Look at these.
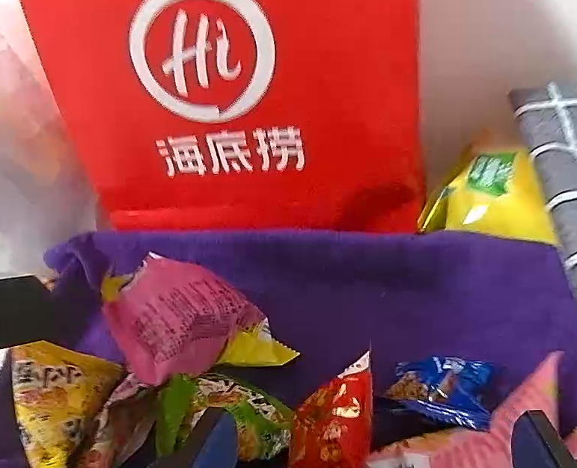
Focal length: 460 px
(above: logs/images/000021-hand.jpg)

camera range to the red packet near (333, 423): 16.8 centimetres
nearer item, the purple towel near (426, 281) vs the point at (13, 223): the purple towel near (426, 281)
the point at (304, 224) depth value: 29.0 centimetres
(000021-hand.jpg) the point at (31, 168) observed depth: 30.5 centimetres
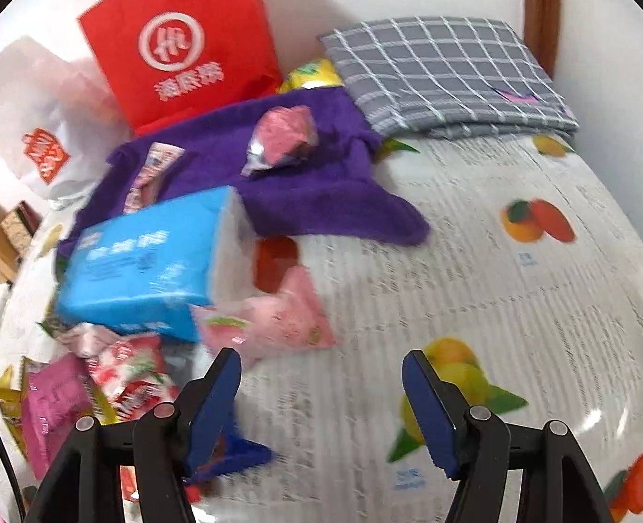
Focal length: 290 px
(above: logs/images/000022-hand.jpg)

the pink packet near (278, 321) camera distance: 14.6 centimetres
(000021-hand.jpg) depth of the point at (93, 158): 29.3 centimetres
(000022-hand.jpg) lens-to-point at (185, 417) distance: 6.6 centimetres
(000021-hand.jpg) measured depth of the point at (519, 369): 20.4 centimetres
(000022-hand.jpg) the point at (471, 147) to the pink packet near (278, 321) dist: 26.9 centimetres
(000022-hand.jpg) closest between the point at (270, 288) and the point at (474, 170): the point at (270, 288)
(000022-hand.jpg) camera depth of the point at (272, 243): 21.9 centimetres
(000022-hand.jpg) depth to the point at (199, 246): 15.0 centimetres
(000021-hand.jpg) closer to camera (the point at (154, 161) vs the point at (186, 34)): the point at (186, 34)
